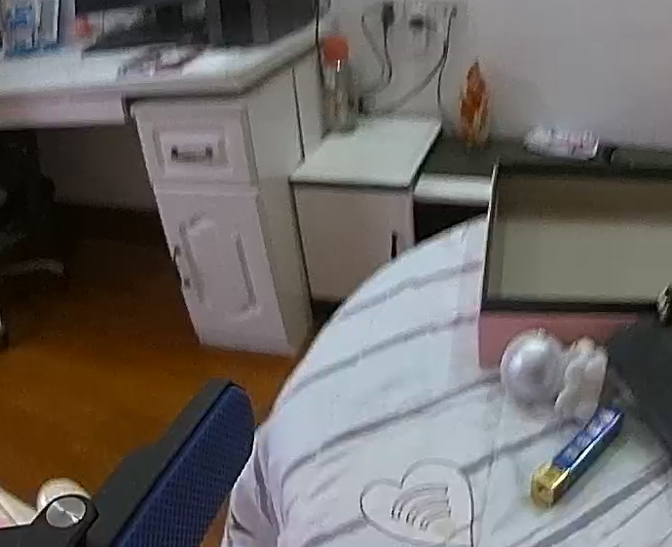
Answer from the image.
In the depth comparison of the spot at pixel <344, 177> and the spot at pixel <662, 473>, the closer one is the spot at pixel <662, 473>.
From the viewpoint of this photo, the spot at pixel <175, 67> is 1.27 meters away.
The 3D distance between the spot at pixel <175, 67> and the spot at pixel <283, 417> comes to 1.07 meters.
